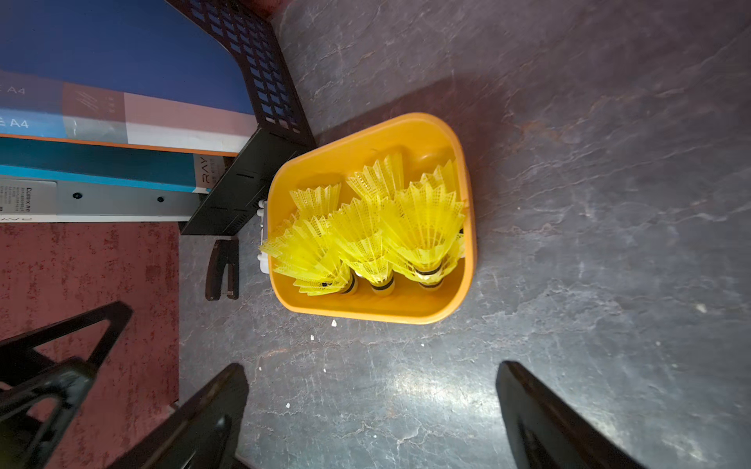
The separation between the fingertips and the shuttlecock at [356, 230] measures 16 cm.
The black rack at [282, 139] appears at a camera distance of 34 cm.
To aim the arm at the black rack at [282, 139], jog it 11 cm left and 3 cm up.
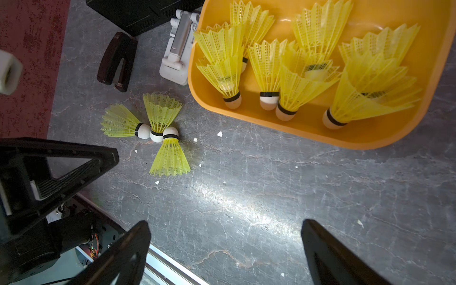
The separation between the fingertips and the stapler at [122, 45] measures 37 cm.
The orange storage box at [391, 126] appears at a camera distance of 15 cm.
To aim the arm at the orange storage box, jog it 16 cm right and 3 cm up.
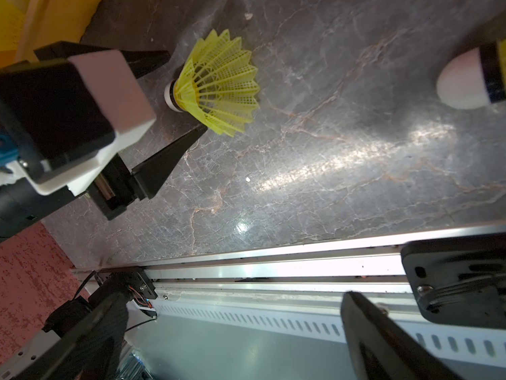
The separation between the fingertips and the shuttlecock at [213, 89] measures 15 cm.
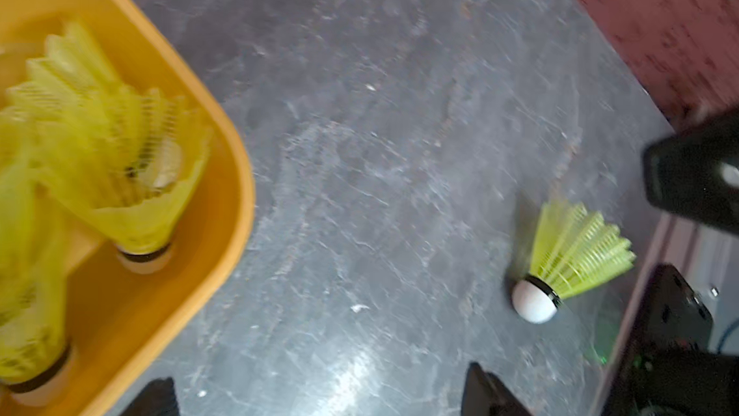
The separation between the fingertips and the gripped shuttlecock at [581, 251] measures 27 cm.
